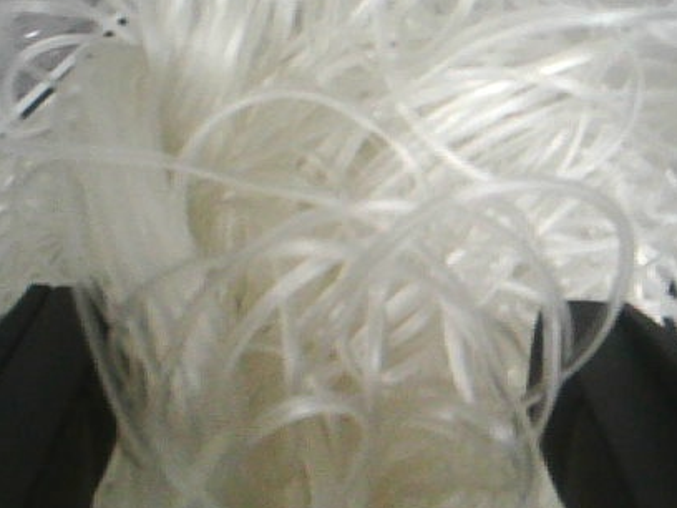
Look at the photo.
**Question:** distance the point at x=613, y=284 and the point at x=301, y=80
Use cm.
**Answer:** approximately 5.6 cm

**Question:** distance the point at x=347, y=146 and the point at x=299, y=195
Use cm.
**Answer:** approximately 1.0 cm

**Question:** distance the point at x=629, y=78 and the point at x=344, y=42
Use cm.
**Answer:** approximately 4.4 cm

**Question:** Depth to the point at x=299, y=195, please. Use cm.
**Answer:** approximately 10.4 cm

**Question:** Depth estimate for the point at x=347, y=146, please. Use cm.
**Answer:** approximately 10.8 cm

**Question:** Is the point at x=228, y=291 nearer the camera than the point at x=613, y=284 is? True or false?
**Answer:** true

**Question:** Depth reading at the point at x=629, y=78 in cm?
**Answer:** approximately 12.1 cm

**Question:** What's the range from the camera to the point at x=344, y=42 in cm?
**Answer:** approximately 11.3 cm

